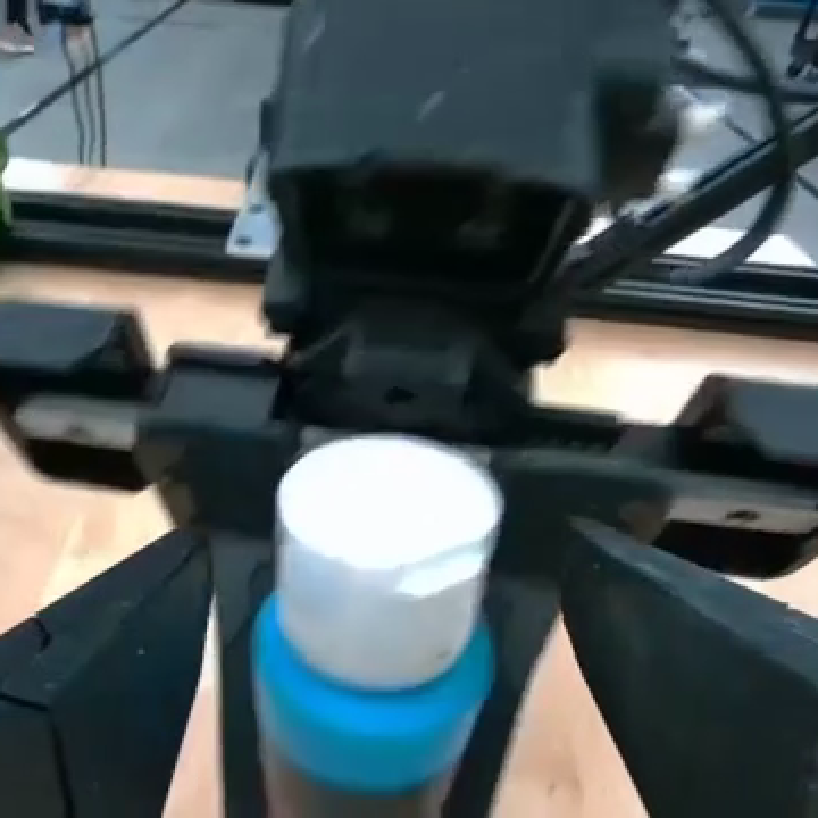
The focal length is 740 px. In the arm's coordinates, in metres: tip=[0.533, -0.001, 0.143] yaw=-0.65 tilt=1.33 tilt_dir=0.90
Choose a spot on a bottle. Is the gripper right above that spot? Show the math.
Bottle: pixel (380, 596)
Going straight down, the gripper lands at: (381, 545)
Gap right in the picture ~ -0.004 m
Gap up in the picture ~ -0.023 m
Picture right, in the arm's axes = (cos(yaw), sin(yaw)) = (cos(-0.65), sin(-0.65)) = (0.796, -0.605)
Picture up, in the arm's axes = (-sin(yaw), cos(yaw)) = (0.605, 0.796)
Move = gap right * picture right + gap up * picture up = -0.004 * (0.796, -0.605) + (-0.023) * (0.605, 0.796) = (-0.017, -0.016) m
Target = tip + move = (0.533, -0.001) + (-0.017, -0.016) = (0.516, -0.017) m
Length of the move = sqrt((-0.017)**2 + (-0.016)**2) = 0.023 m
Lined up (within 0.02 m)? 0.023 >= 0.02, so no
